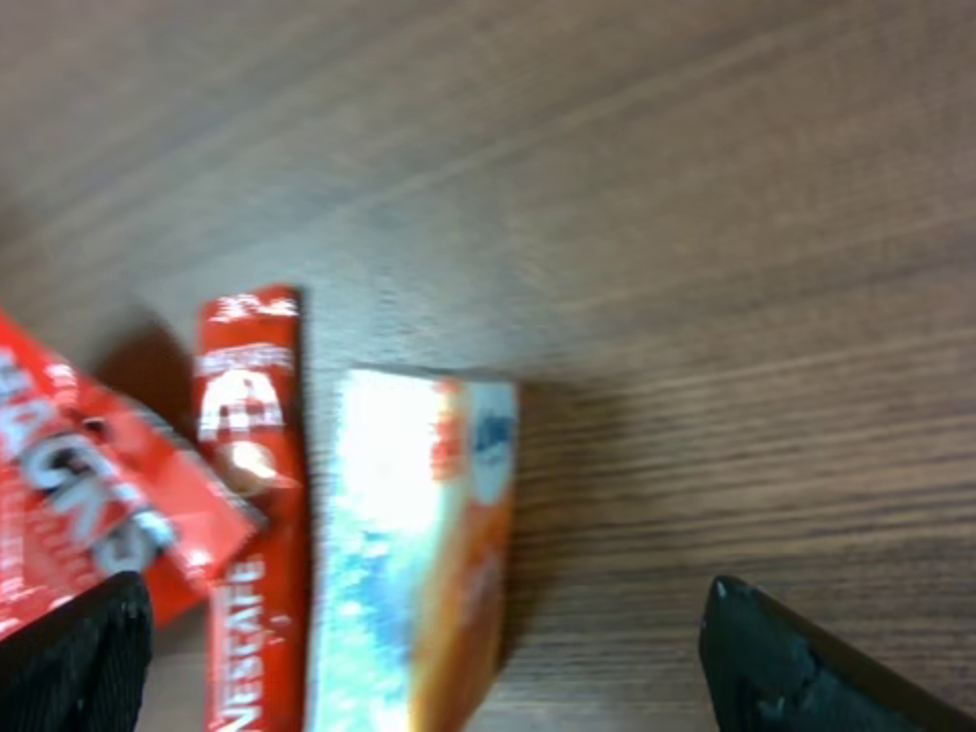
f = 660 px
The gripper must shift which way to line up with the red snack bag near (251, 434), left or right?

The red snack bag near (251, 434)? left.

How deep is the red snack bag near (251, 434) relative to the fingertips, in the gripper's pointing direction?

Around 3.6 in forward.

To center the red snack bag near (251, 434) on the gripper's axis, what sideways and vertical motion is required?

The gripper should go 2.0 in left and 1.0 in down.

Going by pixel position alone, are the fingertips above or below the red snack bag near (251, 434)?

The fingertips appear below the red snack bag near (251, 434) in the shot.

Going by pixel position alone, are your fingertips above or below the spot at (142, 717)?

The fingertips appear above the spot at (142, 717) in the picture.

